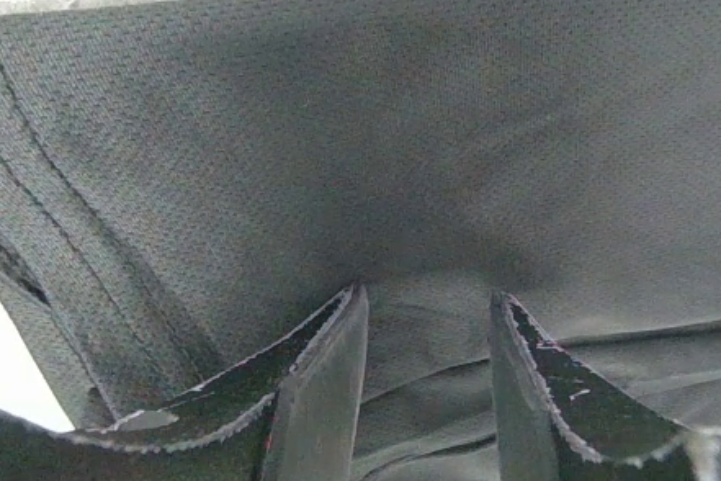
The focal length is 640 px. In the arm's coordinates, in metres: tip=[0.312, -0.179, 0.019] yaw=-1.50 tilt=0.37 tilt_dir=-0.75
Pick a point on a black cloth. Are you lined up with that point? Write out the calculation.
Black cloth: at (710, 164)
Where the gripper would land: (423, 297)
Offset right in the image: about 0.070 m
Offset up in the image: about 0.026 m
Image right, in the arm's axes = (cos(yaw), sin(yaw)) = (cos(-1.50), sin(-1.50)) = (0.071, -0.997)
Image up, in the arm's axes = (-sin(yaw), cos(yaw)) = (0.997, 0.071)
Move = offset right * image right + offset up * image up = 0.070 * (0.071, -0.997) + 0.026 * (0.997, 0.071) = (0.031, -0.068) m
Target = tip + move = (0.312, -0.179) + (0.031, -0.068) = (0.343, -0.247) m
Length of the move = sqrt(0.031^2 + (-0.068)^2) = 0.075 m
Lined up (within 0.02 m)? 0.075 >= 0.02, so no
